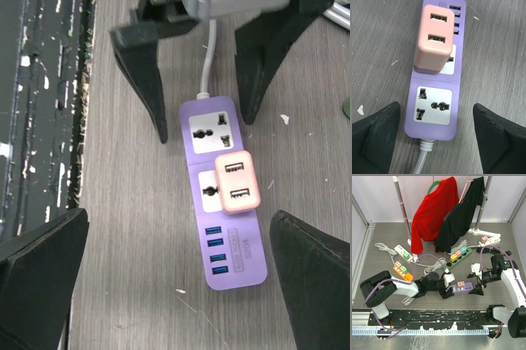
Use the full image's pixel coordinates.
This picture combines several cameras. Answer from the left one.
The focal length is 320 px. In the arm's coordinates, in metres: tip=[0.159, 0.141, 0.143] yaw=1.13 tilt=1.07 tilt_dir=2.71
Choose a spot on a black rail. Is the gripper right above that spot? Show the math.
Black rail: at (33, 109)
Going straight down, the gripper lands at: (178, 228)
Offset right in the image ~ -0.143 m
Offset up in the image ~ 0.115 m
Image right, in the arm's axes = (cos(yaw), sin(yaw)) = (cos(1.13), sin(1.13)) = (0.427, 0.904)
Image up, in the arm's axes = (-sin(yaw), cos(yaw)) = (-0.904, 0.427)
Move = offset right * image right + offset up * image up = -0.143 * (0.427, 0.904) + 0.115 * (-0.904, 0.427) = (-0.165, -0.080) m
Goal = tip + move = (0.159, 0.141) + (-0.165, -0.080) = (-0.006, 0.061) m
Length of the move = sqrt((-0.165)**2 + (-0.080)**2) = 0.183 m
Lined up (within 0.02 m)? 0.183 >= 0.02, so no
